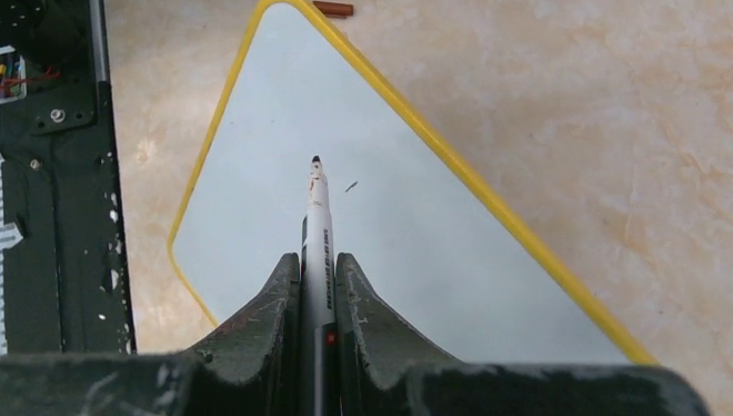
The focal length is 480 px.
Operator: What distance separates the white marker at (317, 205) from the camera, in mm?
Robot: Approx. 159 mm.
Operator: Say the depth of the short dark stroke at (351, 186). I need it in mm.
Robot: Approx. 253 mm.
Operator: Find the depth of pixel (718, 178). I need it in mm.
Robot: Approx. 449 mm.
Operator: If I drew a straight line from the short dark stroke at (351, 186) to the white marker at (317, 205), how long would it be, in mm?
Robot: Approx. 96 mm.
